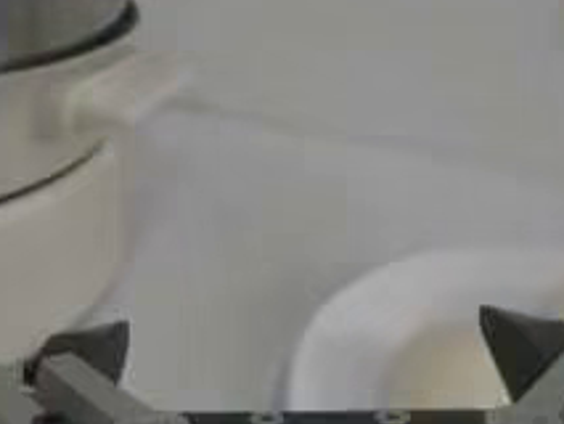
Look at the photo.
So how far away from us is pixel (398, 165) in this picture? No need to be exact. 690 millimetres
So how far away from us is pixel (86, 149) in this picture? No need to be exact. 389 millimetres
So how far away from us is pixel (284, 398) in this picture? No need to be exact. 417 millimetres
So how far away from us is pixel (319, 213) in this picture? No need to be exact. 613 millimetres
So how far away from us is pixel (369, 192) in this picture? No need to be exact. 643 millimetres
So how far away from us is pixel (104, 189) in this picture? No need to be exact. 413 millimetres
Estimate how far from the lens pixel (297, 78) is. No need to be exact. 692 millimetres
